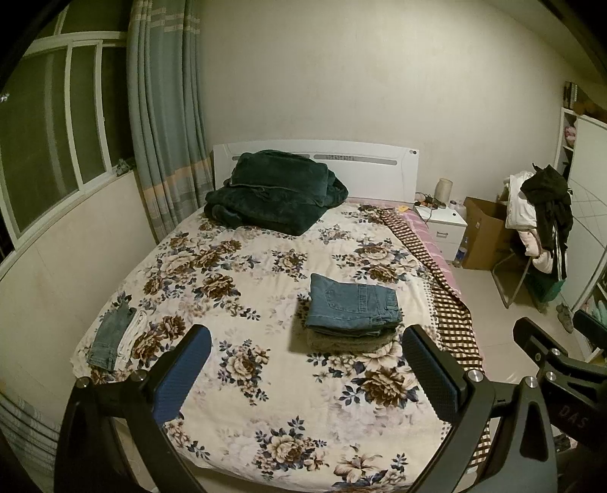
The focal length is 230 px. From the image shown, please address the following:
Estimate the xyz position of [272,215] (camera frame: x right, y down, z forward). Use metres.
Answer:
(-0.180, -0.237, 1.350)

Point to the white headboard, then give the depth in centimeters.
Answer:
[379,167], 167.2 centimeters

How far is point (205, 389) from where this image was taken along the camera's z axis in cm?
59.5

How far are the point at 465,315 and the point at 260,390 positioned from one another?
0.833 meters

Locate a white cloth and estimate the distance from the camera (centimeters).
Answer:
[132,336], 71.2 centimeters

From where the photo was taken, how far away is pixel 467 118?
130.6 cm

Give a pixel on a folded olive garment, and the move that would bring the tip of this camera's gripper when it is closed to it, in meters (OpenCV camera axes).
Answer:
[348,341], offset (0.146, 0.243, 0.571)

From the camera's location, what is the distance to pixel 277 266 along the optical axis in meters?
1.101

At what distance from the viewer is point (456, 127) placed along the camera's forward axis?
4.540ft

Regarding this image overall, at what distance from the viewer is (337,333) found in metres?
0.673

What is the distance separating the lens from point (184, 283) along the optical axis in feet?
3.264

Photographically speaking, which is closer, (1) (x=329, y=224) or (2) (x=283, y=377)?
(2) (x=283, y=377)

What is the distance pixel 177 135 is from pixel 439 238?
2.212 m

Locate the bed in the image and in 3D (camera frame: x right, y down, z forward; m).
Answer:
(243, 383), at (-0.187, 0.398, 0.627)

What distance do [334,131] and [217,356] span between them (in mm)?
1709

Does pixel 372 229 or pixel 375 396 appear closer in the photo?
pixel 375 396

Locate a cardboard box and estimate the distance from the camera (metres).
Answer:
(485, 231), 1.476 metres

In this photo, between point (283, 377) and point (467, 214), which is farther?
point (467, 214)

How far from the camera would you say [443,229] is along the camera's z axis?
1577 mm

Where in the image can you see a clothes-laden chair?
(538, 212)

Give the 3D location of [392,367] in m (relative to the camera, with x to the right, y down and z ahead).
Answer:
(0.291, 0.367, 0.657)

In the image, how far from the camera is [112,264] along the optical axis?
112.1cm

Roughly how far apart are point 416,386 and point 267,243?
3.280 ft
